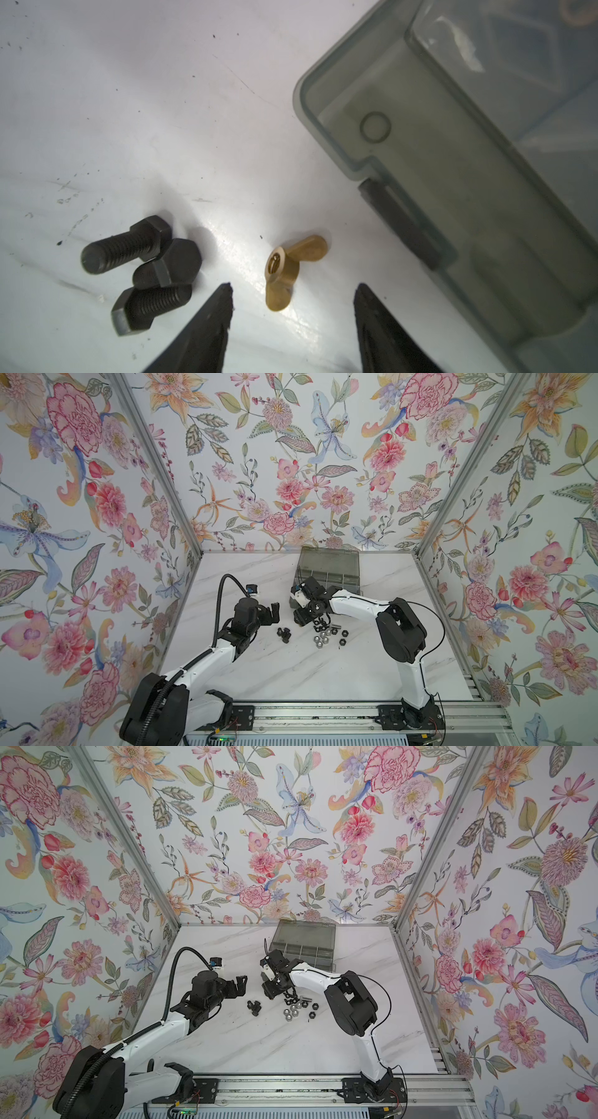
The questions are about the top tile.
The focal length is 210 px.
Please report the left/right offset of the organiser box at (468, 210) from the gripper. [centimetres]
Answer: right: 9
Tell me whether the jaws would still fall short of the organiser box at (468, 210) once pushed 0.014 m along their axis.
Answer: yes
